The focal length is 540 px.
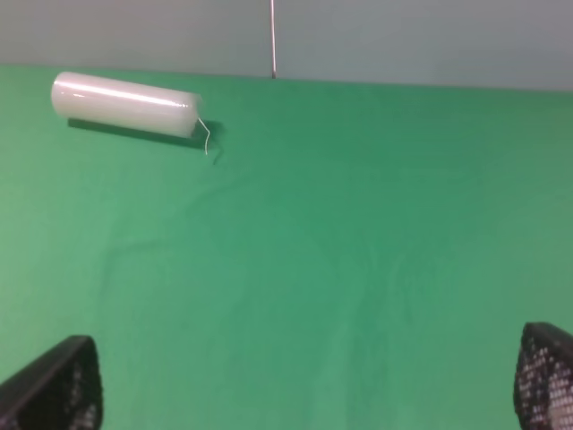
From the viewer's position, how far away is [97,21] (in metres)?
0.652

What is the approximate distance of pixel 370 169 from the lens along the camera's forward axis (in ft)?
1.908

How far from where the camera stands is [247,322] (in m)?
0.443

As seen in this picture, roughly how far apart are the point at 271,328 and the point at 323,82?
0.368 m

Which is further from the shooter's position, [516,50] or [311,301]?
[516,50]

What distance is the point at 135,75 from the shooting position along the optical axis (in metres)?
0.689

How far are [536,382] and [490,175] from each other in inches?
20.19

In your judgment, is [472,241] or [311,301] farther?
[472,241]

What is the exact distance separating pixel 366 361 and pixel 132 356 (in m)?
0.180

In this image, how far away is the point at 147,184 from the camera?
55.1 cm

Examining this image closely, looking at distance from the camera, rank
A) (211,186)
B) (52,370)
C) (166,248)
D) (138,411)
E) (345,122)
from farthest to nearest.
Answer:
1. (345,122)
2. (211,186)
3. (166,248)
4. (138,411)
5. (52,370)

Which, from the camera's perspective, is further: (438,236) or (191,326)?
(438,236)

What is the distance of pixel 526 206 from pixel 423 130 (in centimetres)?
14.7

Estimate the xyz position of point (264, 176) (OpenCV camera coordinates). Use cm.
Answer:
(-2.4, -4.2, 56.8)

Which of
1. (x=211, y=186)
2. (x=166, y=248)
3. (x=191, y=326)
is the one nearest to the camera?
(x=191, y=326)

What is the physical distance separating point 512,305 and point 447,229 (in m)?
0.094

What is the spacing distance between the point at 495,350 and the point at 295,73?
0.415 m

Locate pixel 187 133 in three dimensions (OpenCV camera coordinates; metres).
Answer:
(-0.107, -0.089, 0.587)

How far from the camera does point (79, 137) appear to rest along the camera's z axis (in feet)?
1.958

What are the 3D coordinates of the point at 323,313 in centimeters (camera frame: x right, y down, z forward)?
(3.0, 8.1, 45.2)

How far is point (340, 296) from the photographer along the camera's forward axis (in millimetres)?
465

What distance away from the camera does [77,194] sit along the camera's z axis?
537mm

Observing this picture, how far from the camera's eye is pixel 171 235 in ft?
1.658
